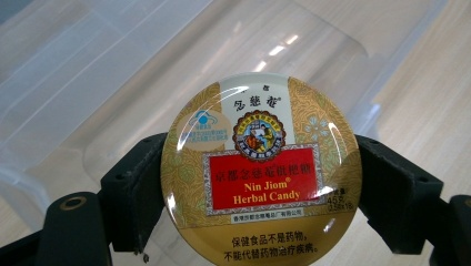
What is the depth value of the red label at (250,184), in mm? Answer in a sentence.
Along the camera's viewing axis, the red label at (250,184) is 79 millimeters out.
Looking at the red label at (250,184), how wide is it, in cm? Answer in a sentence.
The width across the red label at (250,184) works out to 1.4 centimeters.
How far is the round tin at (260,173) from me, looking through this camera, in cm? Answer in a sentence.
The round tin at (260,173) is at a depth of 7.9 centimeters.
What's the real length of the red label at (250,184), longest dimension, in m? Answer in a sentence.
The physical length of the red label at (250,184) comes to roughly 0.034 meters.
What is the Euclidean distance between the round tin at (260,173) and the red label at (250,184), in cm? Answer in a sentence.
The real-world distance between the round tin at (260,173) and the red label at (250,184) is approximately 0.5 centimeters.
